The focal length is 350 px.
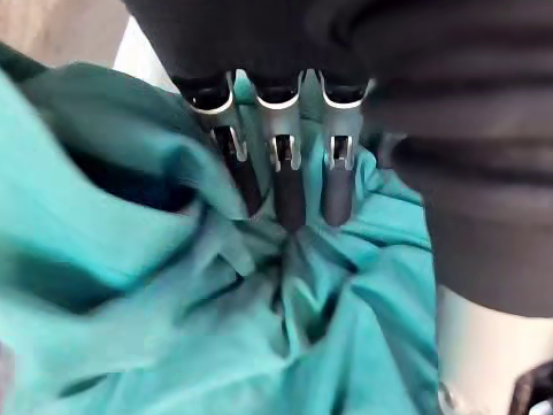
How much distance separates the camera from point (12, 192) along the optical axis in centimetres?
6.5

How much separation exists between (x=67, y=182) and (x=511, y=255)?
0.247 feet

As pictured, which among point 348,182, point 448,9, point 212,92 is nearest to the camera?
point 448,9

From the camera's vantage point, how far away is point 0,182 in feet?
0.211

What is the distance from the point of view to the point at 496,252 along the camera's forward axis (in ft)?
0.167

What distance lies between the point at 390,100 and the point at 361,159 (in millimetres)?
75

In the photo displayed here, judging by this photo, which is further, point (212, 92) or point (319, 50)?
point (212, 92)

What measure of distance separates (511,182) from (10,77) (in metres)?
0.088

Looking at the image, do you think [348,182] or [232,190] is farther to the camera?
[348,182]

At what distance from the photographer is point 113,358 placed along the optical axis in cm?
8.4

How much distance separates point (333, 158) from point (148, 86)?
0.066 meters

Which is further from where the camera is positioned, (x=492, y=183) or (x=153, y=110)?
(x=153, y=110)

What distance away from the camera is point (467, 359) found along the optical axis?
0.052 metres

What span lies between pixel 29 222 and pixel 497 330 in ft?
0.273

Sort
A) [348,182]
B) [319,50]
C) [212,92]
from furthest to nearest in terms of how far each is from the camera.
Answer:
[348,182] → [212,92] → [319,50]

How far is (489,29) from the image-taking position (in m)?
0.037

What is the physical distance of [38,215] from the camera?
2.64 inches

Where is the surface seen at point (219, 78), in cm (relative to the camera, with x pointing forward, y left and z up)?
(8.9, 1.4, 3.2)

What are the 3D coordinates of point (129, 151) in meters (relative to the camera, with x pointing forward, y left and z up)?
(0.076, 0.031, 0.012)

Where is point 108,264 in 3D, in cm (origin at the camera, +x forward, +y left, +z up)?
(7.2, 3.4, -1.2)

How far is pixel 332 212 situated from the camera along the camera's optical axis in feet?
0.419

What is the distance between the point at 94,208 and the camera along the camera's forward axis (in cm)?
6.7
